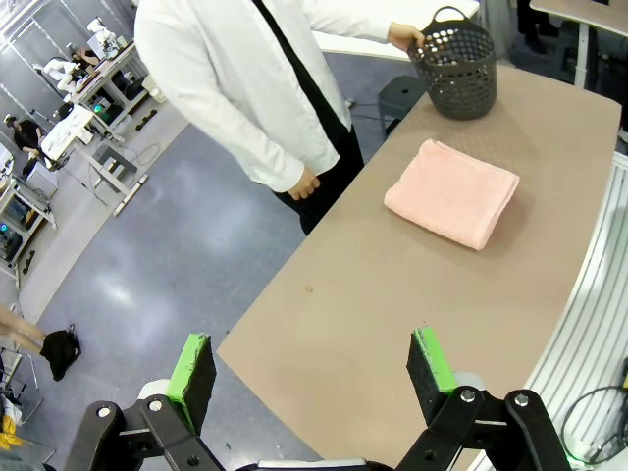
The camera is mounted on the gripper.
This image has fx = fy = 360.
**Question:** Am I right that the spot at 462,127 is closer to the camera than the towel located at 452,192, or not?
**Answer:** no

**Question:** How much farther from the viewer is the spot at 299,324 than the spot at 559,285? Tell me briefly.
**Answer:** By about 174 millimetres.

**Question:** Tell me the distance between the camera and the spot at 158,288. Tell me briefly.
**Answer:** The depth is 2241 millimetres.

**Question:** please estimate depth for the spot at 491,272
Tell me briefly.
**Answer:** I'd estimate 660 millimetres.

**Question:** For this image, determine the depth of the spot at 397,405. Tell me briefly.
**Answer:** I'd say 598 millimetres.

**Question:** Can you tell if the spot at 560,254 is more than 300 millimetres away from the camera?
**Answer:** yes

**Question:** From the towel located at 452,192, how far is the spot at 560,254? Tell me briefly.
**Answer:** approx 274 millimetres

